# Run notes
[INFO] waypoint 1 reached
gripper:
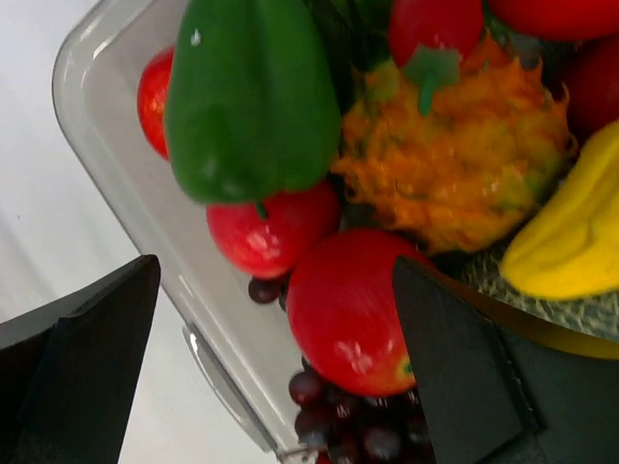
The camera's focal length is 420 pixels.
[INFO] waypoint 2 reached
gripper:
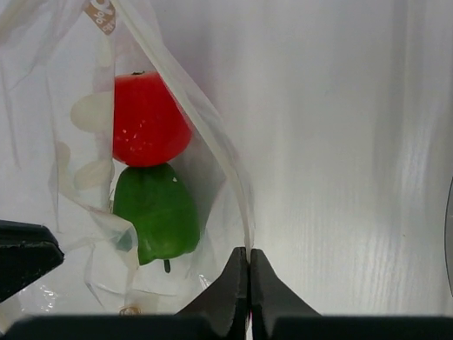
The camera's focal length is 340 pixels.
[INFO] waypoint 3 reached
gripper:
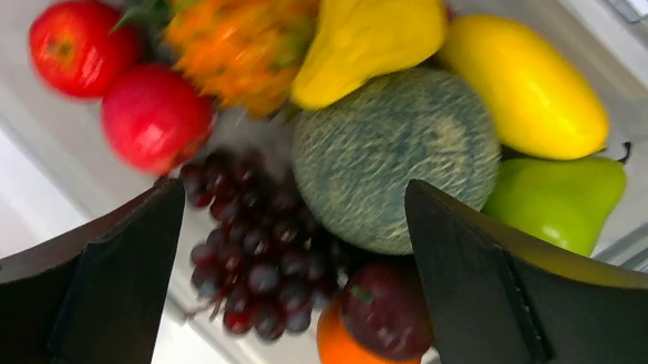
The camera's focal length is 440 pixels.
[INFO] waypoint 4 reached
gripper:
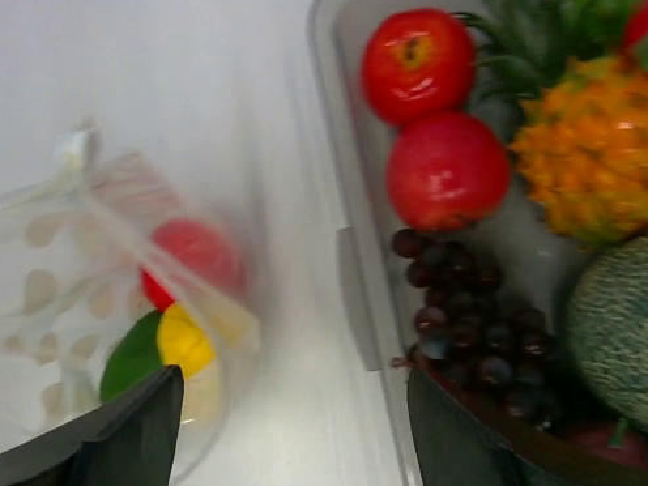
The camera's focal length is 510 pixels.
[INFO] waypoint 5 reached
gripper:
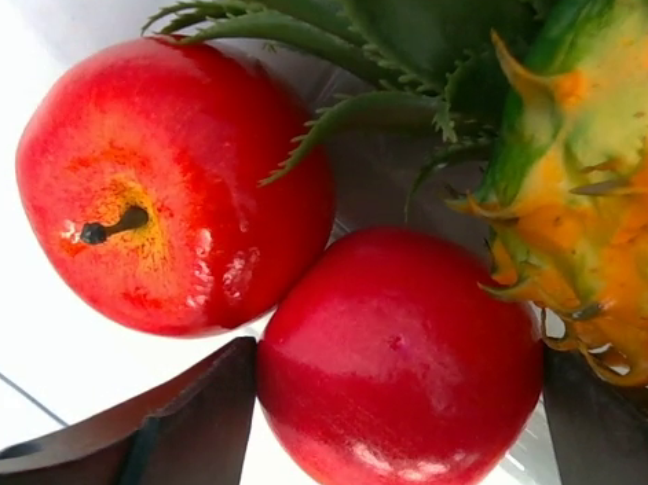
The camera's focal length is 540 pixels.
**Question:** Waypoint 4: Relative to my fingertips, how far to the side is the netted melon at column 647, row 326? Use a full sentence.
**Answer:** Centering the tool tip on the netted melon at column 647, row 326 calls for a sideways translation of 17.4 cm right.

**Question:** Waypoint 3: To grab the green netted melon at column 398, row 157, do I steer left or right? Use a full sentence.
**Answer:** Aligning the TCP with the green netted melon at column 398, row 157 requires a shift to the right.

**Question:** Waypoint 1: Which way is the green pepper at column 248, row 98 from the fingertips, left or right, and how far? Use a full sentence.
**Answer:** With respect to the gripper tips, the lateral displacement of the green pepper at column 248, row 98 is 1.0 cm left.

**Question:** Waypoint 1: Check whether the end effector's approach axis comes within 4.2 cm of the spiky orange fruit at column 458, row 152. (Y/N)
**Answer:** N

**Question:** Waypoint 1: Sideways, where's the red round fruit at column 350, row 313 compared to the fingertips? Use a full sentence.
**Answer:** To be in line with the red round fruit at column 350, row 313, the fingertips should slide 3.4 cm right.

